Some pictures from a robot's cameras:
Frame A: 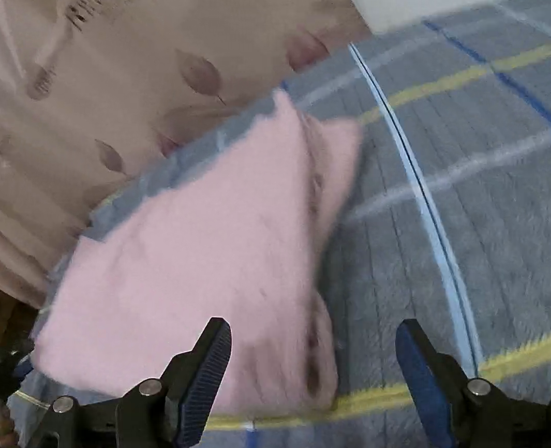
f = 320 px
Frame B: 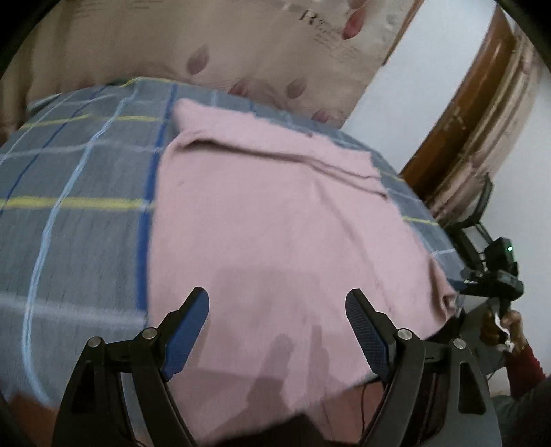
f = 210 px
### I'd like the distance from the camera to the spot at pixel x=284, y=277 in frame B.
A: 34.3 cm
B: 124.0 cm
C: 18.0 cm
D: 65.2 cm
C: 18.0 cm

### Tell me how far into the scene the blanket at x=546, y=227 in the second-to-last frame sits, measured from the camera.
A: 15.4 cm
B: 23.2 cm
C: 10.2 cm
C: 10.2 cm

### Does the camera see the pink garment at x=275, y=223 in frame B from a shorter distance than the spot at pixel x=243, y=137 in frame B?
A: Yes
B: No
A: Yes

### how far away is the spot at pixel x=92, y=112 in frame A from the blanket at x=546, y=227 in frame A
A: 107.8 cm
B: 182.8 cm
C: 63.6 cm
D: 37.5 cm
C: 63.6 cm

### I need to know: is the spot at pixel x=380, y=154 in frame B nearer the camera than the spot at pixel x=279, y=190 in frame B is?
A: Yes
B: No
B: No

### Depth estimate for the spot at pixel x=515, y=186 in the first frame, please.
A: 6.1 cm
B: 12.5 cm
B: 12.5 cm

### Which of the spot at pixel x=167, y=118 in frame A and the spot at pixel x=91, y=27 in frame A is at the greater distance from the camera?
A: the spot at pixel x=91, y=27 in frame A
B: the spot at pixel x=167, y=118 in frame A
B: the spot at pixel x=167, y=118 in frame A

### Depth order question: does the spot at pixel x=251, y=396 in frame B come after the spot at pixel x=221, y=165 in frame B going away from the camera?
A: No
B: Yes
A: No

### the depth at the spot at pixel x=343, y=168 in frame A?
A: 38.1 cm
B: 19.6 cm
B: 19.6 cm

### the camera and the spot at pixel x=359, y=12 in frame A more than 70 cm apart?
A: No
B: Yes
A: No

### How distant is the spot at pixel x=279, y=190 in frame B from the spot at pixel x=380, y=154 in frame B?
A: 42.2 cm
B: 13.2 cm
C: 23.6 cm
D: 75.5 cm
D: 75.5 cm

